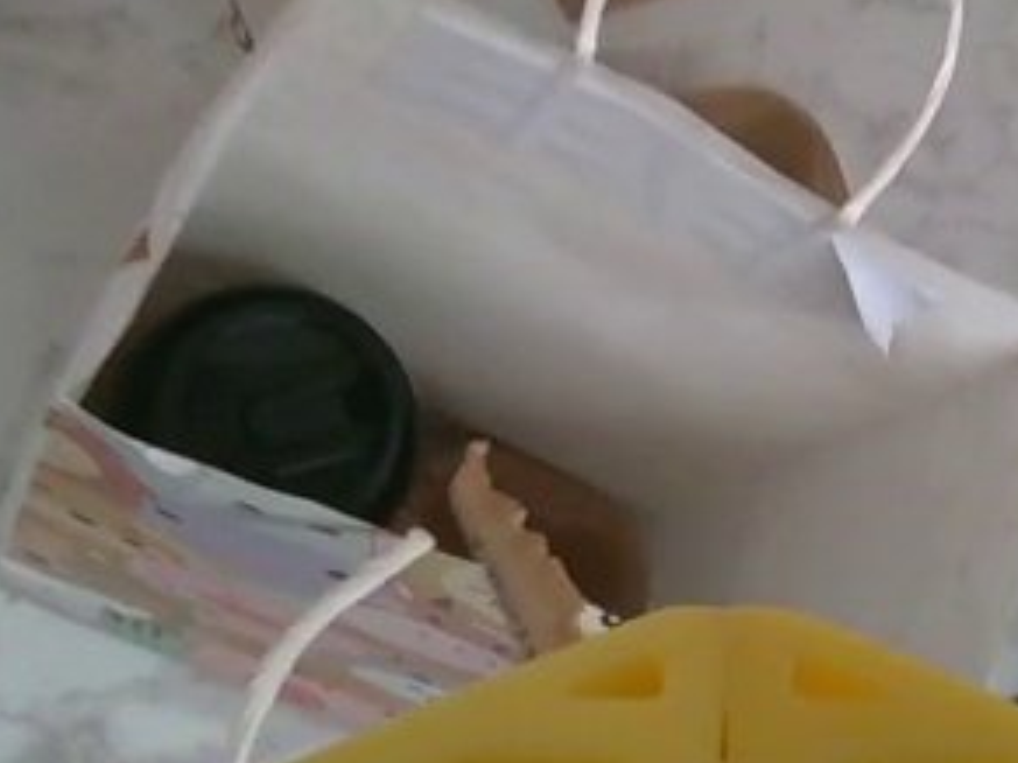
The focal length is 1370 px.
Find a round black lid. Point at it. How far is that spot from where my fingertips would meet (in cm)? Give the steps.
Where the fingertips would meet: pixel (729, 687), depth ~ 9.5 cm
Round black lid: pixel (267, 383), depth ~ 39.2 cm
Forward = object depth - fingertip depth = 39.2 - 9.5 = 29.7 cm
Right of the fingertips ~ -12.9 cm
Down from the fingertips ~ 0.6 cm
Total distance = sqrt(forward**2 + right**2 + down**2) = sqrt(29.7**2 + (-12.9)**2 + 0.6**2) = 32.4 cm
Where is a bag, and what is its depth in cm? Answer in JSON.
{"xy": [816, 411], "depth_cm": 41.7}
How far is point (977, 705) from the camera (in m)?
0.076
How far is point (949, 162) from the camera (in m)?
0.744
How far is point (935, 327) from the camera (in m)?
0.365
